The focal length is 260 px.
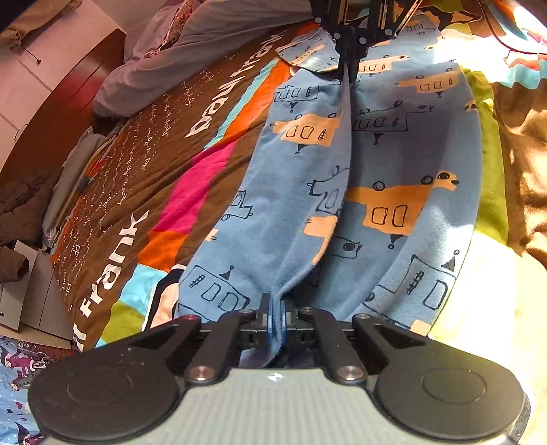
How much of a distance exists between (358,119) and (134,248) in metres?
0.35

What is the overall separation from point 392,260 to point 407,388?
0.11m

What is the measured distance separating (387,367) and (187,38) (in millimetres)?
944

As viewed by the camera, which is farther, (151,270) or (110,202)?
(110,202)

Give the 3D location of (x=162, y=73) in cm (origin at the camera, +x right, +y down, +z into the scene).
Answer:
(-41.4, -59.7, 70.9)

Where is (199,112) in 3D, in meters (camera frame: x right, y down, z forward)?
(-0.165, -0.269, 0.478)

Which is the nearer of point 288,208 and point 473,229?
point 473,229

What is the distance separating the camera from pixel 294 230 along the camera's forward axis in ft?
0.59

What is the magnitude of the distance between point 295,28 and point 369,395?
0.72 m

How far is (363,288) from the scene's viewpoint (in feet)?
0.48

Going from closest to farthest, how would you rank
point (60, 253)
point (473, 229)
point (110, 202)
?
point (473, 229)
point (110, 202)
point (60, 253)

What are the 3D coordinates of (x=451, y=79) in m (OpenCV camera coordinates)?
(0.183, -0.165, 0.178)

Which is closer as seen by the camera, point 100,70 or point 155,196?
point 155,196

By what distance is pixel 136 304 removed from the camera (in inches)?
10.92

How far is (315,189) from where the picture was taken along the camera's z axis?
0.639 feet

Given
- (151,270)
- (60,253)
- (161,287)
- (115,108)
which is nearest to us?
(161,287)

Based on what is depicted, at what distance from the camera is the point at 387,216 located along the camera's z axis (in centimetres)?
16.6

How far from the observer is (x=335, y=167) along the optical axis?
0.638 ft

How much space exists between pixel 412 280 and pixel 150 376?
13.5 centimetres

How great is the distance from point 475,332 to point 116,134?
1446 mm

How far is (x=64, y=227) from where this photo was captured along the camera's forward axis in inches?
32.98

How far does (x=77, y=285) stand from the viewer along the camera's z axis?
393mm

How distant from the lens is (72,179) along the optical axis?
93.7 cm
